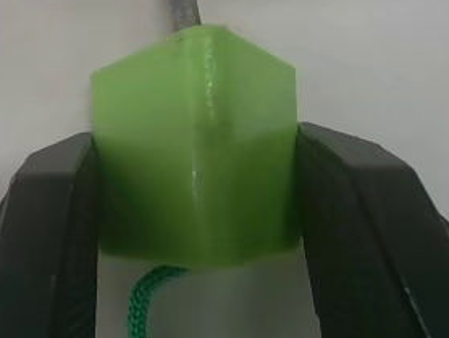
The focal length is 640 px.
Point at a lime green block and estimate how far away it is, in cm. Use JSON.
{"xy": [196, 114], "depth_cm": 8.1}
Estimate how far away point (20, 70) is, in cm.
10.7
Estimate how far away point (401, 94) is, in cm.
10.5
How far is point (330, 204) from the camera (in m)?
0.081
